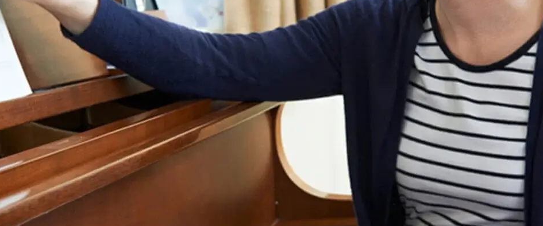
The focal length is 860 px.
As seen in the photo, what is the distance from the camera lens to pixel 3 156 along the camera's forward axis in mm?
1029

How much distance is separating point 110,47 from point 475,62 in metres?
0.56

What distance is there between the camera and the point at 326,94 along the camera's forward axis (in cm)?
144

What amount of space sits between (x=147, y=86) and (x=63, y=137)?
30cm

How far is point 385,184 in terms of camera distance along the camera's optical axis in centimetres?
136

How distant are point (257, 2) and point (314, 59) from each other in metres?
0.76

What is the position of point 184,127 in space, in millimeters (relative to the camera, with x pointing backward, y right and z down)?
(-1095, -109, 18)

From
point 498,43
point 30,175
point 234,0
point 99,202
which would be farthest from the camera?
point 234,0

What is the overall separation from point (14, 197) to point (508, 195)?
0.79 m

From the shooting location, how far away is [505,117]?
1.28 metres

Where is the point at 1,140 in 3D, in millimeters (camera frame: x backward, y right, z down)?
(-1039, -318, 32)

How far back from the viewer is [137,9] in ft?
4.53

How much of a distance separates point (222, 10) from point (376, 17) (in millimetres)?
1004

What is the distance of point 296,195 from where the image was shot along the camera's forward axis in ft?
4.98

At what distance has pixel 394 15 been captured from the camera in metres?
1.39

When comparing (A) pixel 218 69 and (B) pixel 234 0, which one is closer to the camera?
(A) pixel 218 69

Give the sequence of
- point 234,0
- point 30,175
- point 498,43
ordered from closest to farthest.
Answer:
1. point 30,175
2. point 498,43
3. point 234,0

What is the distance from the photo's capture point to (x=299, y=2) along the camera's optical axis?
2.26m

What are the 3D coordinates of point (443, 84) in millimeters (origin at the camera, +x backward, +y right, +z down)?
(-1334, 269, -45)

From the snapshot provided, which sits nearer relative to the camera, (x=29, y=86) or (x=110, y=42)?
(x=29, y=86)

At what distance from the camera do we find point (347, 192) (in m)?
2.83

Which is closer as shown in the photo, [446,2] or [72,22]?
[72,22]

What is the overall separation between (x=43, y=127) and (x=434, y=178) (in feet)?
2.02
